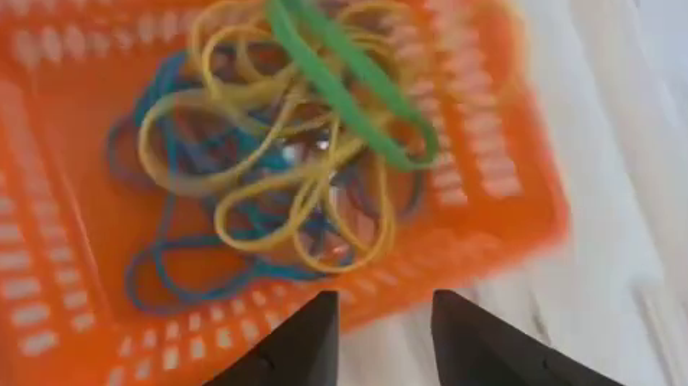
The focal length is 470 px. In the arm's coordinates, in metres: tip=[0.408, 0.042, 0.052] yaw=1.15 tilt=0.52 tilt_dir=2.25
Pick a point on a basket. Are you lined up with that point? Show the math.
Basket: at (25, 46)
Where the gripper would land: (325, 295)
Error right in the picture: about -0.103 m
Error up in the picture: about 0.082 m
Picture right, in the arm's axes = (cos(yaw), sin(yaw)) = (cos(1.15), sin(1.15)) = (0.408, 0.913)
Picture up, in the arm's axes = (-sin(yaw), cos(yaw)) = (-0.913, 0.408)
Move = error right * picture right + error up * picture up = -0.103 * (0.408, 0.913) + 0.082 * (-0.913, 0.408) = (-0.117, -0.061) m
New position = tip + move = (0.408, 0.042) + (-0.117, -0.061) = (0.291, -0.019) m
Distance to move = sqrt((-0.117)^2 + (-0.061)^2) = 0.132 m
Lined up (within 0.02 m)? 0.132 >= 0.02, so no
